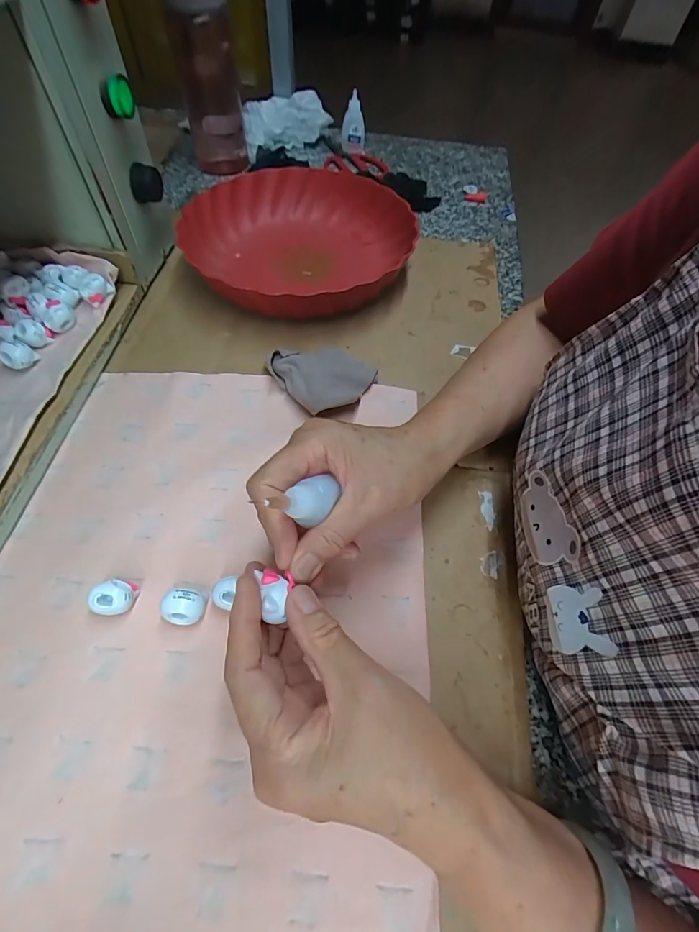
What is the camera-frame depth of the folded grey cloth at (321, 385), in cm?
36.8
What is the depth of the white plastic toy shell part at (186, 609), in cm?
25.8
